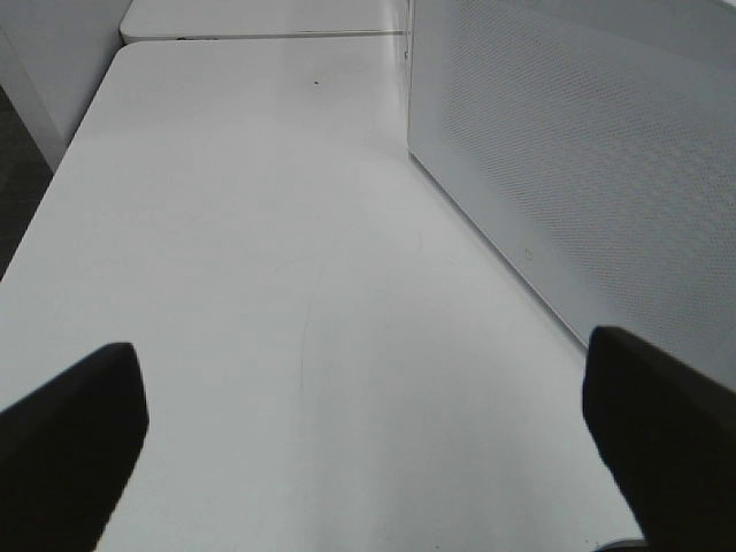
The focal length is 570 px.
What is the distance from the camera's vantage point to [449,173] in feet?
1.62

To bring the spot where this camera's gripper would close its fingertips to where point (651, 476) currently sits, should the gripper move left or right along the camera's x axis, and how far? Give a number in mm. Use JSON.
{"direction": "right", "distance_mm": 50}

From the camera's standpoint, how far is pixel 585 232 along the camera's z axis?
14.03 inches

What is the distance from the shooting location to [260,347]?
0.41m

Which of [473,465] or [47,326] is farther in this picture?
[47,326]

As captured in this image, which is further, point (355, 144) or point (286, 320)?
point (355, 144)

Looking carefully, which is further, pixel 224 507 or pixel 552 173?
pixel 552 173

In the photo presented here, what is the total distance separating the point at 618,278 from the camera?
345 mm

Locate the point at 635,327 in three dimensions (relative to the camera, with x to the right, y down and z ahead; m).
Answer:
(0.163, 0.046, 0.345)

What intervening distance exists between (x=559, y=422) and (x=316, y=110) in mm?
393

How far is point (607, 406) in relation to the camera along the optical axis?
11.3cm

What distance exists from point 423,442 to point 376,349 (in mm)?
74

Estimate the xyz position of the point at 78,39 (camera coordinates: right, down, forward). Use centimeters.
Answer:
(-31.4, -23.1, 62.6)

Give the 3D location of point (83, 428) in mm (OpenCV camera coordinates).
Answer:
(-48, 30, 97)

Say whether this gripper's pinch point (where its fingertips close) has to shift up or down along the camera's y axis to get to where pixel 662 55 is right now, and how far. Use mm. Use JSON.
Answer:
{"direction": "up", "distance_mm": 121}

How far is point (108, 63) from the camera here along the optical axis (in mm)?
698

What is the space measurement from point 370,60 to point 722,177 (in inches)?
18.79

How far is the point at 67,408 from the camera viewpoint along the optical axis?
0.09 m

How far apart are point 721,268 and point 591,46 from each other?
0.13 metres

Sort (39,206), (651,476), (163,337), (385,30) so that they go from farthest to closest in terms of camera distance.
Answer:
1. (385,30)
2. (39,206)
3. (163,337)
4. (651,476)

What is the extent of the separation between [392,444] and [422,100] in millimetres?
283

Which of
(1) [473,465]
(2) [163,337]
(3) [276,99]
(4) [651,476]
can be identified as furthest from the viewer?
(3) [276,99]

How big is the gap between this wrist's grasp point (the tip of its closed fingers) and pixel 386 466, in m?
0.25

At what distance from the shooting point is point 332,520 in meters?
0.33

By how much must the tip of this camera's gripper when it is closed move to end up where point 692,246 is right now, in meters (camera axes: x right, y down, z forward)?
(0.163, -0.034, 0.165)

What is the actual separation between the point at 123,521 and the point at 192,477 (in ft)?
0.14

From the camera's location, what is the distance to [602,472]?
34.5 cm
